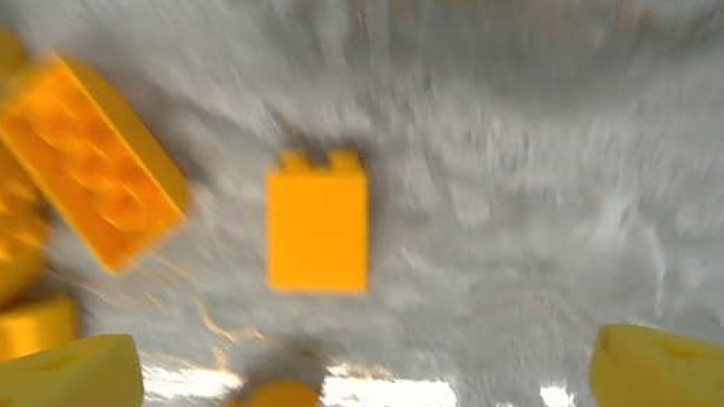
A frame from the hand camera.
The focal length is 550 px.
### Suppose the longer orange brick located at [89, 158] gets packed so it sits right over the small orange brick located at [317, 223]. In the photo, does the longer orange brick located at [89, 158] move right or left?
right

### To crop the longer orange brick located at [89, 158] out of the photo while keeping the small orange brick located at [317, 223], which edge should you trim from: bottom or top?
top

### If a robot sorting these two by position mixed up its rule and ordered them right-to-left instead of left-to-right, which comes first, the small orange brick located at [317, 223] or the longer orange brick located at [89, 158]?
the small orange brick

### Reading the photo row by row from the top, which of the small orange brick located at [317, 223] or the longer orange brick located at [89, 158] would you reach first?
the longer orange brick

